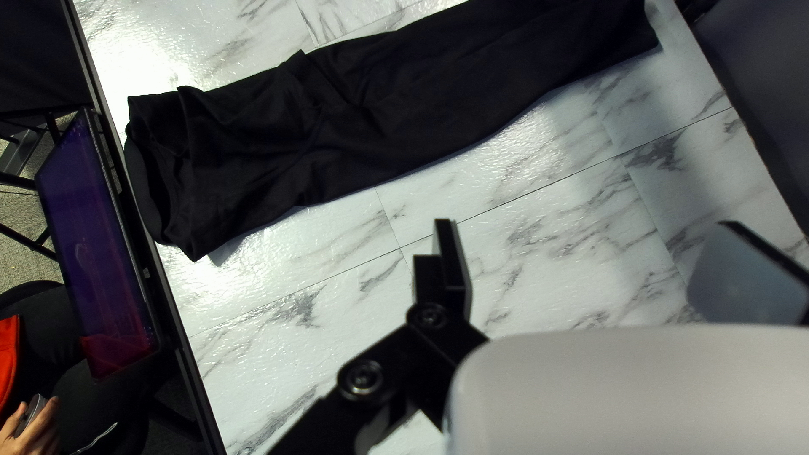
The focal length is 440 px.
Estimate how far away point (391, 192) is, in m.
0.590
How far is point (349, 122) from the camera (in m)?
0.570
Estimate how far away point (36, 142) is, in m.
1.512
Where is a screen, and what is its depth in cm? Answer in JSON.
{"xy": [93, 227], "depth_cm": 63.9}
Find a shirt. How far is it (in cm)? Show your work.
Pixel: (354, 118)
Endpoints: (135, 186), (656, 38)
Span in the image = sqrt((656 - 135)^2 + (186 - 38)^2) = 542 px
Physical span ≈ 70.6 cm
Depth = focal length * physical span / span in the image = 440 * 70.6 / 542 = 57.3 cm
